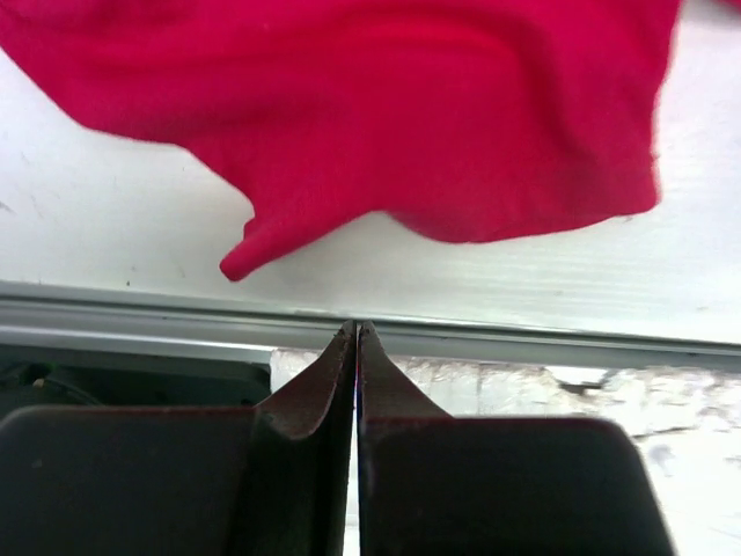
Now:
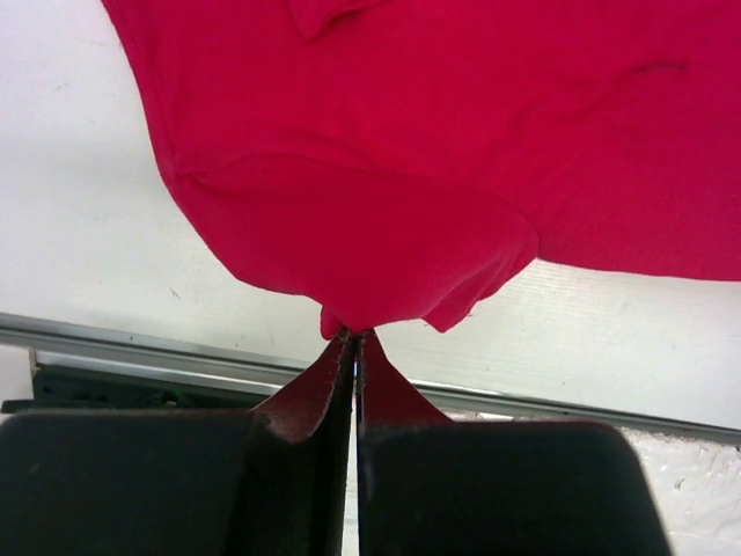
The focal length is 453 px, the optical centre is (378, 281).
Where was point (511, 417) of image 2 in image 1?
[602, 375]
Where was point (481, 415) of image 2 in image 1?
[548, 373]
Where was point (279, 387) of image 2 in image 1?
[210, 345]
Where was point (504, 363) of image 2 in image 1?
[590, 283]
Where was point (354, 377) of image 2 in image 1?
on the gripper
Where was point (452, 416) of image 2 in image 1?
[498, 378]
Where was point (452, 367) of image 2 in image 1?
[494, 297]
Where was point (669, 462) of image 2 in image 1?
out of view
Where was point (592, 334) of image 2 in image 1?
out of view
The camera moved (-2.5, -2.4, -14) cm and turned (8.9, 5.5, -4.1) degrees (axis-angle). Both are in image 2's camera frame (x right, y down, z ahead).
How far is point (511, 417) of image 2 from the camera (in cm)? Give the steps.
Same point in image 1: (602, 375)
Lens distortion: small
Corrected for the turn = (602, 375) rotated by (-8.9, -5.5, 4.1) degrees = (550, 460)
Shift in y = 460 − 417 = 43 px
Pixels from centre = 460 − 281 = 179 px
Depth = (focal length × move down − pixels from centre × move ahead) ÷ shift = (453 × (-2.4) − 179 × (-14)) ÷ 43 = (-1087.2 − (-2506)) ÷ 43 = 1418.8 ÷ 43 = 33.0 cm
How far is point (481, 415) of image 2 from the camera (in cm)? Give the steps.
Same point in image 1: (548, 373)
Lens distortion: small
Corrected for the turn = (548, 373) rotated by (-8.9, -5.5, 4.1) degrees = (497, 456)
Shift in y = 456 − 415 = 41 px
Pixels from centre = 456 − 281 = 175 px
Depth = (focal length × move down − pixels from centre × move ahead) ÷ shift = (453 × (-2.4) − 175 × (-14)) ÷ 41 = (-1087.2 − (-2450)) ÷ 41 = 1362.8 ÷ 41 = 33.2 cm
